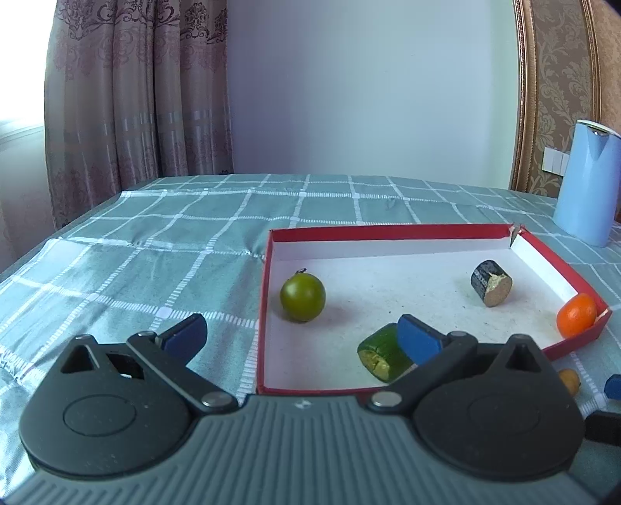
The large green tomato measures 34 millimetres across.
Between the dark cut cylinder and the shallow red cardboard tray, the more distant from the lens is the shallow red cardboard tray.
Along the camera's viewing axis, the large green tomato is 204 millimetres out.
